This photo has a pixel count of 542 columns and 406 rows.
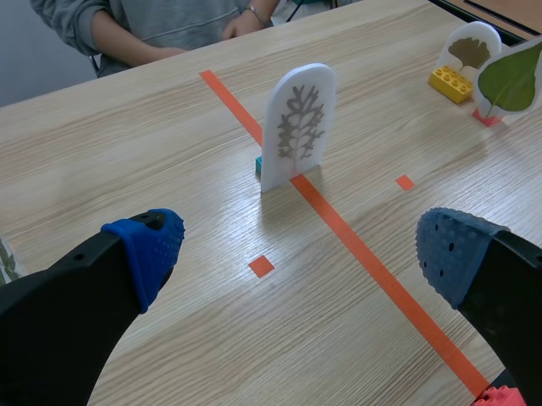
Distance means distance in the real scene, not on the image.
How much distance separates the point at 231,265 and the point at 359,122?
0.273m

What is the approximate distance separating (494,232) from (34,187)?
0.445 m

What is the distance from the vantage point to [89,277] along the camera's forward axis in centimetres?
7.7

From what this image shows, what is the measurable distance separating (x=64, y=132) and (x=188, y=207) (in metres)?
0.205

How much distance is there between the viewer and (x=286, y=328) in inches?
12.37

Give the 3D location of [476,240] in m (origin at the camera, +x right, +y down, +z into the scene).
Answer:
(0.054, 0.008, 0.088)

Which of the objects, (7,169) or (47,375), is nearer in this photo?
(47,375)

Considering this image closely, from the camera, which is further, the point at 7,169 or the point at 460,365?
the point at 7,169

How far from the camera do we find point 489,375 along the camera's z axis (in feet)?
0.995

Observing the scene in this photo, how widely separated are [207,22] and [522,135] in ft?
2.010

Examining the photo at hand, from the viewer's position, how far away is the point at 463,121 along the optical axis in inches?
18.99

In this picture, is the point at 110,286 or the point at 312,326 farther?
the point at 312,326

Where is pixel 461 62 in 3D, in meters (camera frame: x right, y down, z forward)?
(0.279, -0.220, 0.490)

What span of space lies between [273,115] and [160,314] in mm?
215

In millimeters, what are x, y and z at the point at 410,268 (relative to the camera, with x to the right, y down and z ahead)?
(146, 63, 355)

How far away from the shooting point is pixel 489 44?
1.469 ft

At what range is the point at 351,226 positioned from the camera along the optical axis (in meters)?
0.378

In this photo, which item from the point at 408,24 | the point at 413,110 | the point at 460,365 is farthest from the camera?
the point at 408,24

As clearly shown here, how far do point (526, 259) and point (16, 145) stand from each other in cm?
51.4

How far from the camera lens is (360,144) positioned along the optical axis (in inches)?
17.55

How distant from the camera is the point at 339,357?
0.995 ft

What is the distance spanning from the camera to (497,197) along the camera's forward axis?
16.22 inches

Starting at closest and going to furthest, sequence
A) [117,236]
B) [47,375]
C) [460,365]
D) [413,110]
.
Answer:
1. [47,375]
2. [117,236]
3. [460,365]
4. [413,110]
